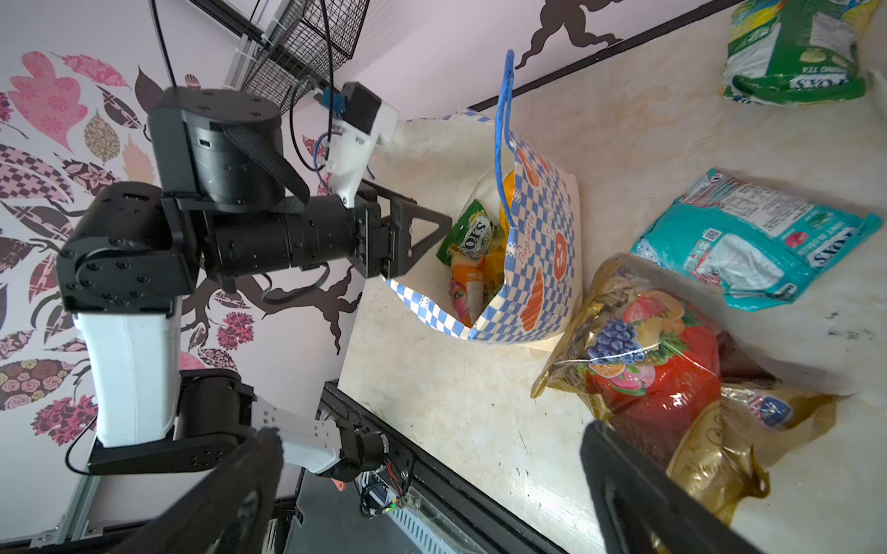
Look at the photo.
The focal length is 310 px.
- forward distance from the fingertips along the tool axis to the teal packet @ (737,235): 9.7 inches
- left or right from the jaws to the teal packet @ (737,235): right
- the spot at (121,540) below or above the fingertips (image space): below
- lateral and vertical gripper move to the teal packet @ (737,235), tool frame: right: 12.6 inches, then down: 1.2 inches
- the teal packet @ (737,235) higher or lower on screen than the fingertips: higher
